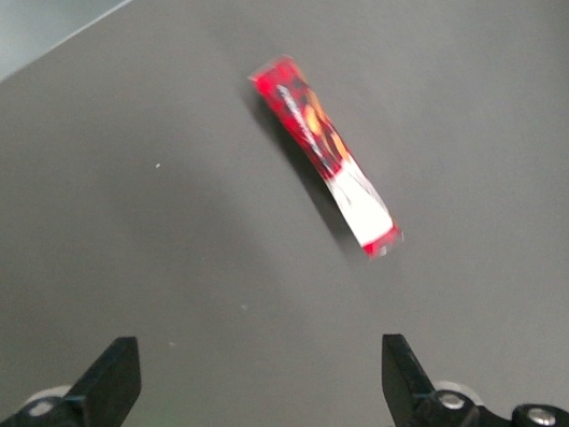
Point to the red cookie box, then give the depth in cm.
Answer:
[326, 154], 39.3 cm

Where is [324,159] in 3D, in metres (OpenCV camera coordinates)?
(0.038, -0.051, 0.393)

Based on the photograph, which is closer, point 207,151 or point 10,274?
point 207,151

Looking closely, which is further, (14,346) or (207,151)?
(14,346)

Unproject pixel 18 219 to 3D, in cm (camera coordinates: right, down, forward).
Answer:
(-34.5, 0.8, 54.2)

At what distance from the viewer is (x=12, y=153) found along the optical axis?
0.524 m

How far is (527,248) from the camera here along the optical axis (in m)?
0.514

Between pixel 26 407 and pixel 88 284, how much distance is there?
495 mm

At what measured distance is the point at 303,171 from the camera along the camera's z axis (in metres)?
0.508

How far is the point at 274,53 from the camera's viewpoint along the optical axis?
18.91 inches

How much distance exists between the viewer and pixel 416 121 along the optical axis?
488 millimetres

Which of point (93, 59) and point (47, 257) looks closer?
point (93, 59)

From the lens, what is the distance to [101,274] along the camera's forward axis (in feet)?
1.812

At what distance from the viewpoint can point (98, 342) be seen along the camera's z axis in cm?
57.4

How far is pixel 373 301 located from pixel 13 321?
0.489 meters

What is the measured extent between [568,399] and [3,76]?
2.732ft

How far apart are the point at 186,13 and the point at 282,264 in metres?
0.321

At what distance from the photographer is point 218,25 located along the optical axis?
0.477 m
